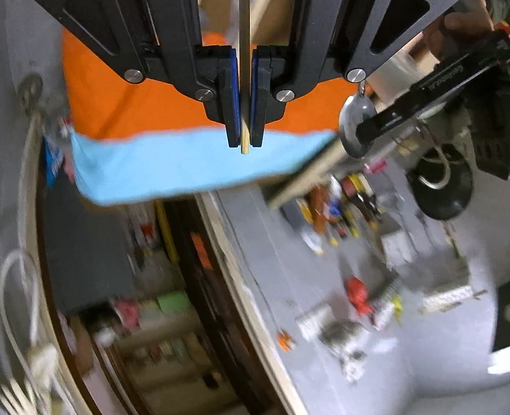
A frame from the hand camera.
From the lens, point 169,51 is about 54 mm away.
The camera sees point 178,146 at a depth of 334 mm.
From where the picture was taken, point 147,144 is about 296 mm away.
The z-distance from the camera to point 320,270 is 916 mm.
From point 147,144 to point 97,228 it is 891 mm.
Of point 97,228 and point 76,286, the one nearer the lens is point 76,286.
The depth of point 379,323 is 864 mm.
